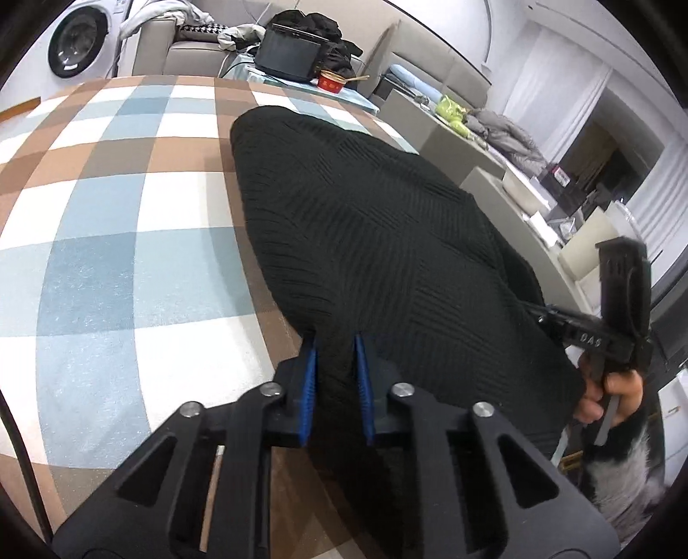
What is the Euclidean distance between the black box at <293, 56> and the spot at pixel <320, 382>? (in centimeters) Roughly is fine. About 107 centimeters, straight-line.
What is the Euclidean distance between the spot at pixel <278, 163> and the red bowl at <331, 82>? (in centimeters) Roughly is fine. About 99 centimeters, straight-line.
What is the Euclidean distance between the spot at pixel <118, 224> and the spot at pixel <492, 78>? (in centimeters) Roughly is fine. About 403 centimeters, straight-line.
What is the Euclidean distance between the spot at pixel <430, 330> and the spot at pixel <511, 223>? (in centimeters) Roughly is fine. About 37 centimeters, straight-line.
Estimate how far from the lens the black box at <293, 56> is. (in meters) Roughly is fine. Close to 0.74 meters.
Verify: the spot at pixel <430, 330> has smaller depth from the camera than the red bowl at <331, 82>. Yes.
